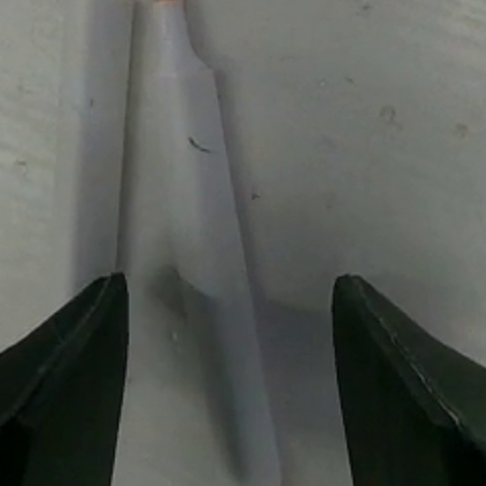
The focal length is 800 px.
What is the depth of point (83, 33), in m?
0.147
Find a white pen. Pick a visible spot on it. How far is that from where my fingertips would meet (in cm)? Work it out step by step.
Where the fingertips would meet: pixel (228, 259), depth ≈ 14.9 cm
White pen: pixel (208, 253), depth ≈ 15.3 cm
Forward = object depth - fingertip depth = 15.3 - 14.9 = 0.4 cm
Right of the fingertips ≈ -0.4 cm
Down from the fingertips ≈ -0.1 cm
Total distance = sqrt(forward^2 + right^2 + down^2) = sqrt(0.4^2 + (-0.4)^2 + (-0.1)^2) = 0.6 cm
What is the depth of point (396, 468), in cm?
9.6
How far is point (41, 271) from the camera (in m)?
0.163
